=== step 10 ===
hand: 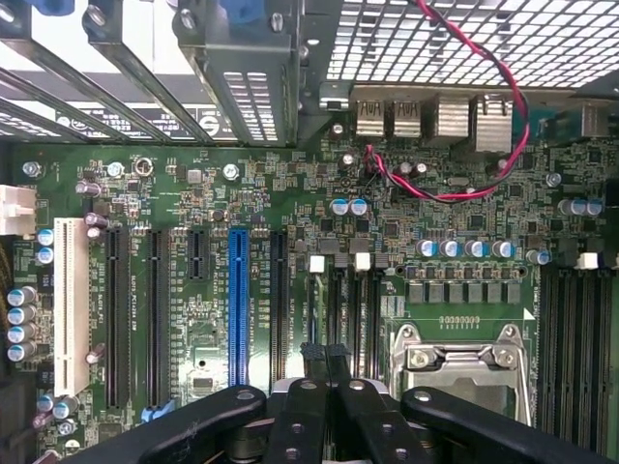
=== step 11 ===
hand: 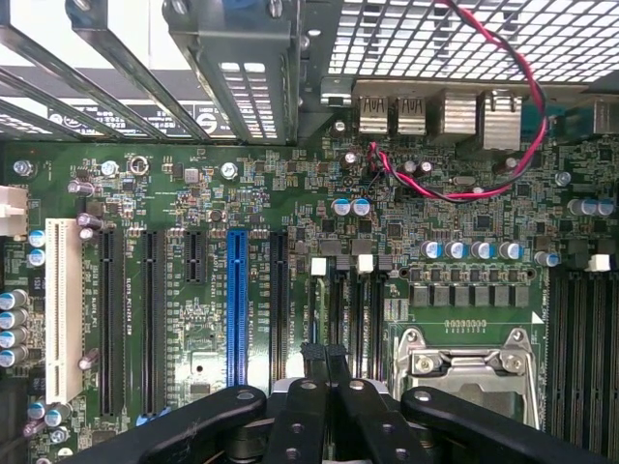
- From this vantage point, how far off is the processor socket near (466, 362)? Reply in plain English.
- It's 19.1 cm away.
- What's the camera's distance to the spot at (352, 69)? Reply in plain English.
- The spot at (352, 69) sits about 14.7 cm away.
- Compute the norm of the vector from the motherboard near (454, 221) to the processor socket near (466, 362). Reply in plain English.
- Just about 7.2 cm.
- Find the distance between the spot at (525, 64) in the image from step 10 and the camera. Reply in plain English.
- Depth: 14.2 cm.
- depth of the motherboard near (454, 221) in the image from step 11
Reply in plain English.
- Roughly 19.5 cm from the viewpoint.
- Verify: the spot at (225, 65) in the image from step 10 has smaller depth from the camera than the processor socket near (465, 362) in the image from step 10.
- Yes
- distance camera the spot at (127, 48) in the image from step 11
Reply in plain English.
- The depth is 9.2 cm.
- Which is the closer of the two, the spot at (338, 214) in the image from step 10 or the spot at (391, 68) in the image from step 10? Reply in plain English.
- The spot at (391, 68) in the image from step 10 sits closer.
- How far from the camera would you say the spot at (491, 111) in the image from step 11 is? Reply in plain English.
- About 16.5 cm from the camera.
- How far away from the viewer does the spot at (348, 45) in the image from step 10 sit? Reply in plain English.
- Around 12.7 cm.
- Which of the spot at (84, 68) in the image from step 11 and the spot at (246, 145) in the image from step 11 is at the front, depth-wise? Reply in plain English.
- I'd say the spot at (84, 68) in the image from step 11.
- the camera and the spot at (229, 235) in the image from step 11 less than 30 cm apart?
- Yes
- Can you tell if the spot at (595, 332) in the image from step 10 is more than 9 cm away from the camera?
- Yes
